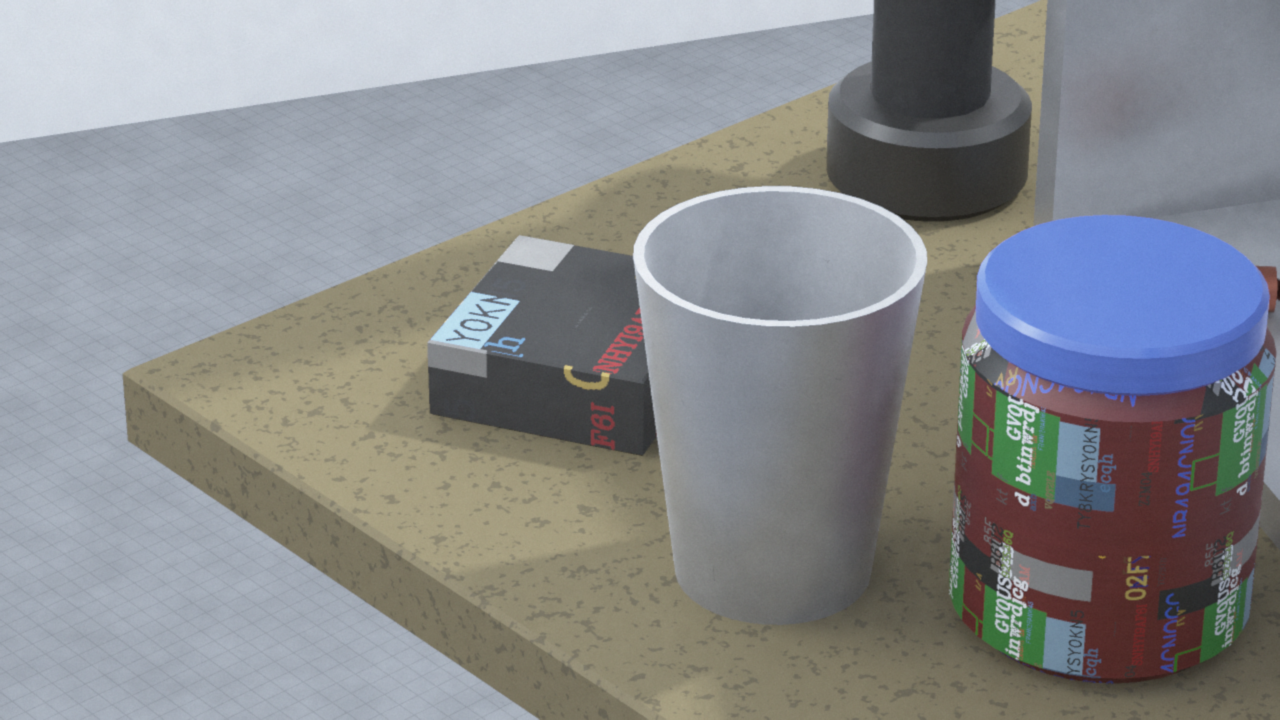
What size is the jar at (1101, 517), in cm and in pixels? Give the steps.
True size ~ 13.4 cm
Edges: (1085, 681), (1132, 216)
Apparent size = sqrt((1132 - 1085)**2 + (681 - 216)**2) = 467 px
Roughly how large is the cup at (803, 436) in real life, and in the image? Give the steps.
True size ~ 12.8 cm
Edges: (770, 186), (827, 616)
Apparent size = sqrt((827 - 770)**2 + (616 - 186)**2) = 434 px
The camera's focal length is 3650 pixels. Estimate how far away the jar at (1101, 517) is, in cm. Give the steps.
Distance = focal length * true size / apparent size = 3650 * 13.4 / 467 = 104.7 cm
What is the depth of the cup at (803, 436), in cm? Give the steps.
Distance = focal length * true size / apparent size = 3650 * 12.8 / 434 = 107.6 cm
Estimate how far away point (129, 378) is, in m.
1.20
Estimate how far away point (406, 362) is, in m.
1.20
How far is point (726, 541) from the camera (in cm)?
105.7
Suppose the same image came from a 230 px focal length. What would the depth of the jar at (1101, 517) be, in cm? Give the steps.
Distance = focal length * true size / apparent size = 230 * 13.4 / 467 = 6.6 cm
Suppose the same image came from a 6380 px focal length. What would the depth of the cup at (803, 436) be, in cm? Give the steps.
Distance = focal length * true size / apparent size = 6380 * 12.8 / 434 = 188.2 cm
